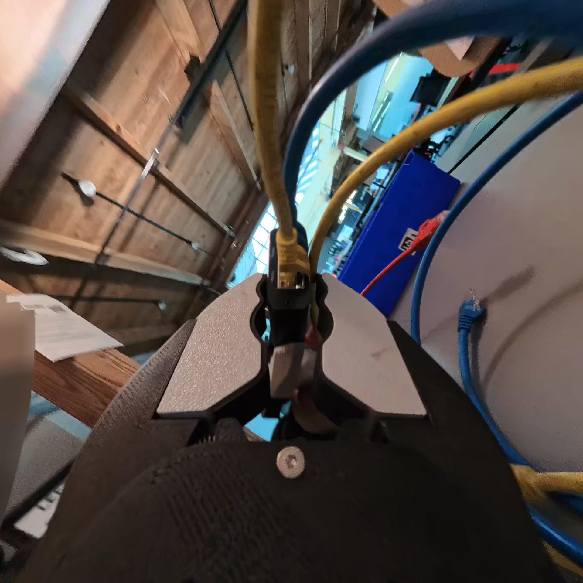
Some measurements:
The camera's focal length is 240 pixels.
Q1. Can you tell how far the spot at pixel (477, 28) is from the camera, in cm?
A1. 4.3 centimetres.

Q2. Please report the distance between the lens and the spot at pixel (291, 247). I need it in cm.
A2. It's 10.4 centimetres away.

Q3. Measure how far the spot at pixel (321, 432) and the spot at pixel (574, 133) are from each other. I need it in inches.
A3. Approximately 13.6 inches.

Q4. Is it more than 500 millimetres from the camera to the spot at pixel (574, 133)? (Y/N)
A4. N.

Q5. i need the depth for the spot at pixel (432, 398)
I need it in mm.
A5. It's roughly 67 millimetres from the lens.

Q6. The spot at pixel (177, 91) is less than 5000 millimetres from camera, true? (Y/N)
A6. Y.

